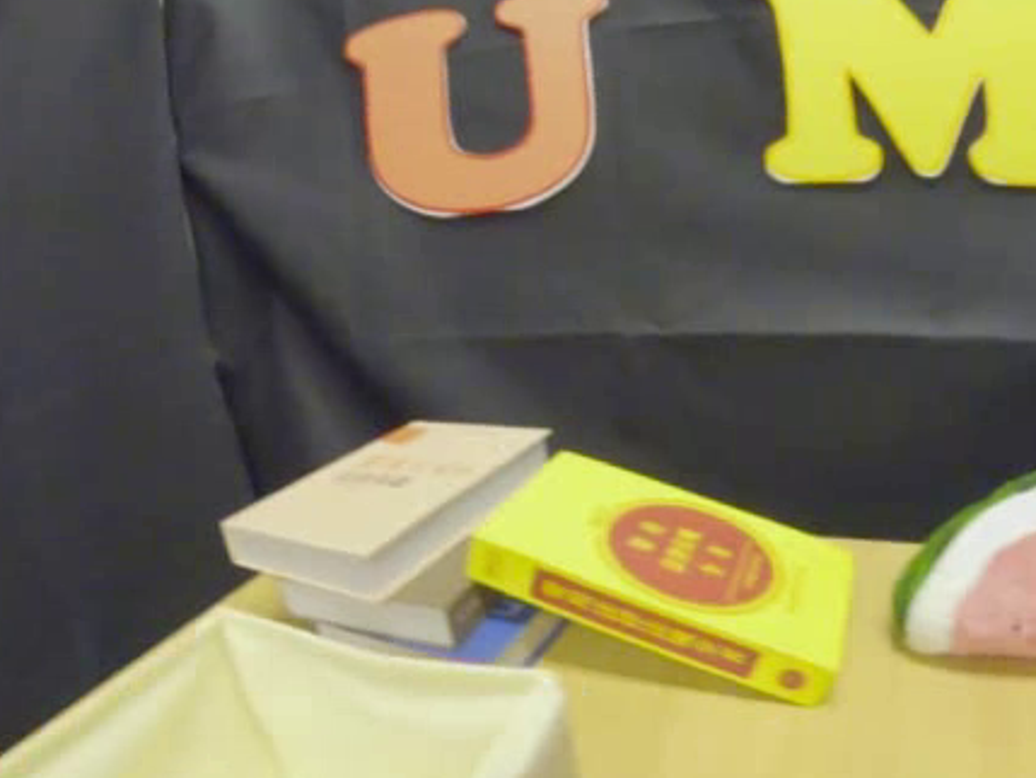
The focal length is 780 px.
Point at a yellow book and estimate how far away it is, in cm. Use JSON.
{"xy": [720, 588], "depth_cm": 51.4}
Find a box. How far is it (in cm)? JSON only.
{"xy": [259, 740], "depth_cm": 36.5}
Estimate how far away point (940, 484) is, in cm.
75.5
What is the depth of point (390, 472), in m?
0.660
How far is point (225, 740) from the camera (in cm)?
34.9
